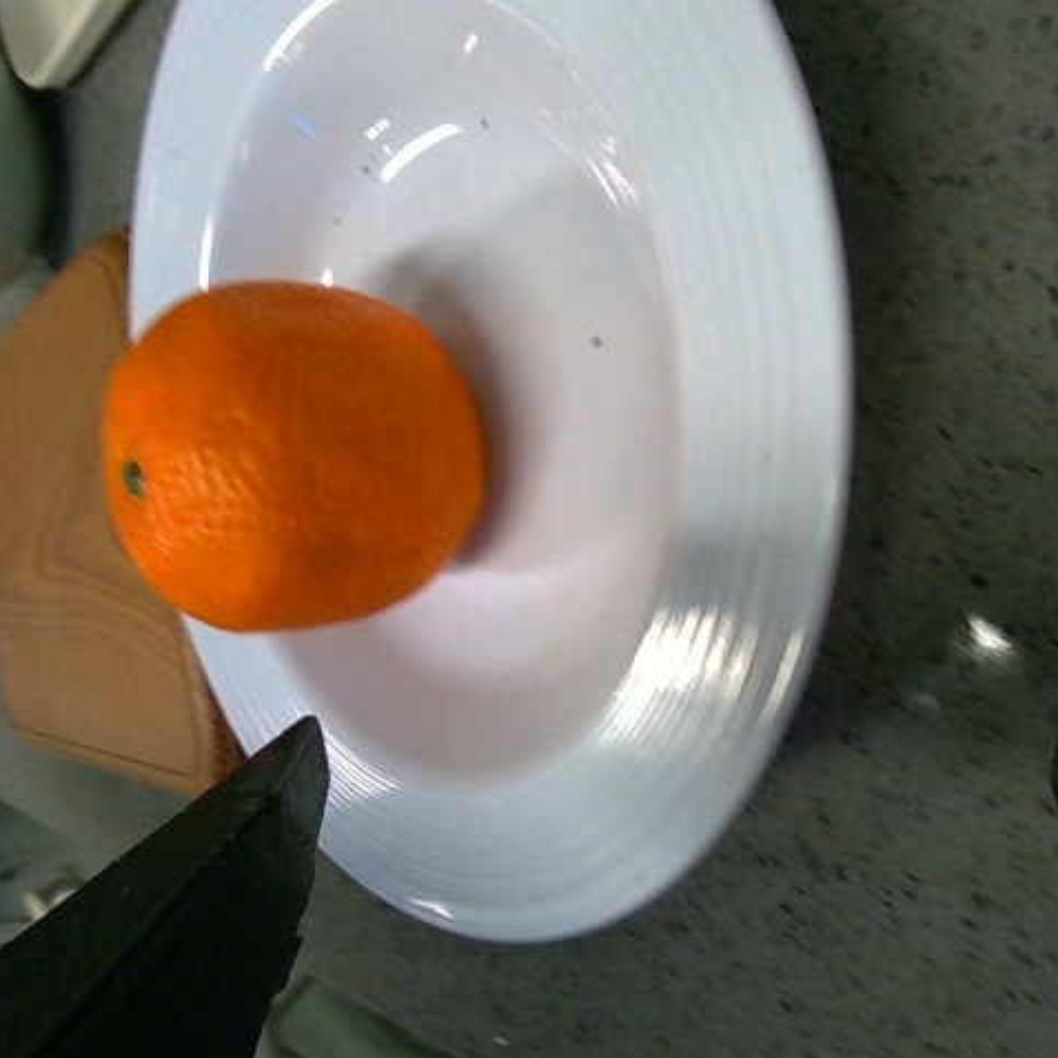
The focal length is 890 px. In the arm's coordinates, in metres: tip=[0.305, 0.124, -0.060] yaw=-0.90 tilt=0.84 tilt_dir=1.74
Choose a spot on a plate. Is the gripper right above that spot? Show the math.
Plate: at (582, 182)
Going straight down, the gripper lands at: (811, 683)
Gap right in the picture: about -0.065 m
Gap up in the picture: about 0.079 m
Picture right, in the arm's axes = (cos(yaw), sin(yaw)) = (cos(-0.90), sin(-0.90)) = (0.622, -0.783)
Picture up, in the arm's axes = (-sin(yaw), cos(yaw)) = (0.783, 0.622)
Move = gap right * picture right + gap up * picture up = -0.065 * (0.622, -0.783) + 0.079 * (0.783, 0.622) = (0.021, 0.100) m
Target = tip + move = (0.305, 0.124) + (0.021, 0.100) = (0.326, 0.224) m
Length of the move = sqrt(0.021^2 + 0.100^2) = 0.102 m
Lined up (within 0.02 m)? 0.102 >= 0.02, so no
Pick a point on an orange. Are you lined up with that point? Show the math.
Orange: at (296, 453)
Going straight down, the gripper lands at: (811, 683)
Gap right in the picture: about -0.085 m
Gap up in the picture: about 0.028 m
Picture right, in the arm's axes = (cos(yaw), sin(yaw)) = (cos(-0.90), sin(-0.90)) = (0.622, -0.783)
Picture up, in the arm's axes = (-sin(yaw), cos(yaw)) = (0.783, 0.622)
Move = gap right * picture right + gap up * picture up = -0.085 * (0.622, -0.783) + 0.028 * (0.783, 0.622) = (-0.031, 0.084) m
Target = tip + move = (0.305, 0.124) + (-0.031, 0.084) = (0.274, 0.208) m
Length of the move = sqrt((-0.031)^2 + 0.084^2) = 0.090 m
Lined up (within 0.02 m)? 0.090 >= 0.02, so no
